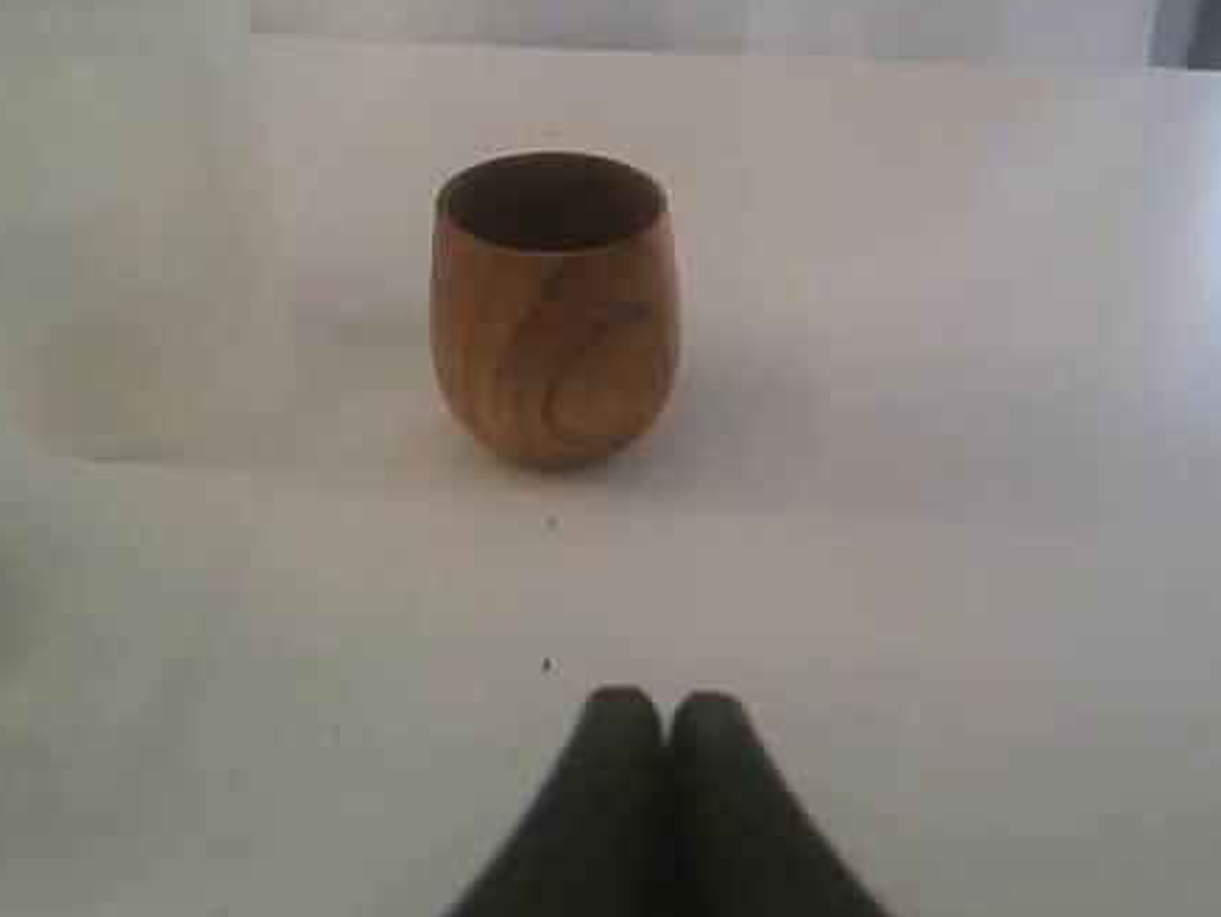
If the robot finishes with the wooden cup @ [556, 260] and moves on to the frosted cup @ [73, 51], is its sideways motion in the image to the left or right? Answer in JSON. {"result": "left"}
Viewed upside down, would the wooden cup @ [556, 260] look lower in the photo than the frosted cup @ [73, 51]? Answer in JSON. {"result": "no"}
